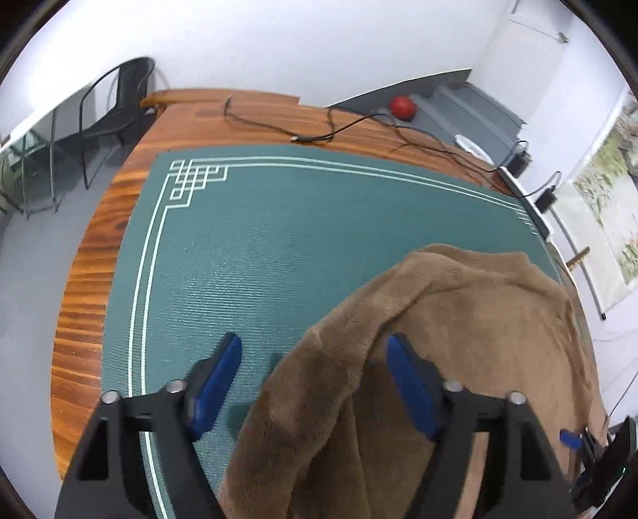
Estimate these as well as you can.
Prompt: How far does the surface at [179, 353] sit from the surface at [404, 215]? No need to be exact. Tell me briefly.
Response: I'd say 28 cm.

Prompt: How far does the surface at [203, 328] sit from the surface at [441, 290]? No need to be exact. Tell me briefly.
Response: I'd say 20 cm.

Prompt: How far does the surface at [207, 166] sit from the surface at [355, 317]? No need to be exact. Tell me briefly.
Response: I'd say 24 cm.

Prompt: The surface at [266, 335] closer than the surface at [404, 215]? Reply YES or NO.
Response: YES

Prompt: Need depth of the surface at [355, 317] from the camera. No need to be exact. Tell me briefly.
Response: It's about 13 cm away.

